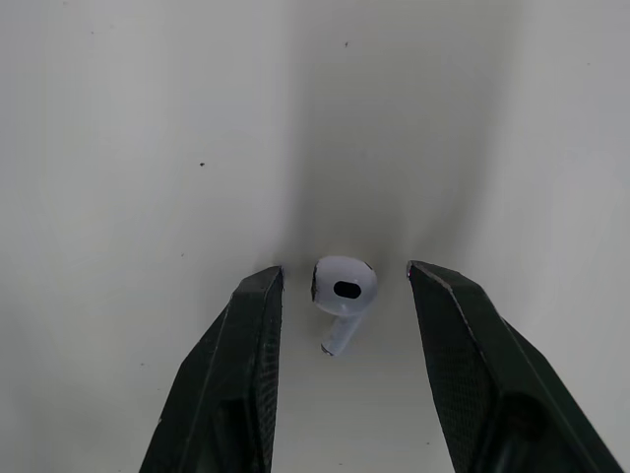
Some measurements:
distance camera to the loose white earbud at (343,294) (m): 0.10
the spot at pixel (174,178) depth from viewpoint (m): 0.09
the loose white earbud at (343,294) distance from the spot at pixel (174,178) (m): 0.05
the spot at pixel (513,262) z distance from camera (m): 0.11
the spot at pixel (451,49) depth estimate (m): 0.08
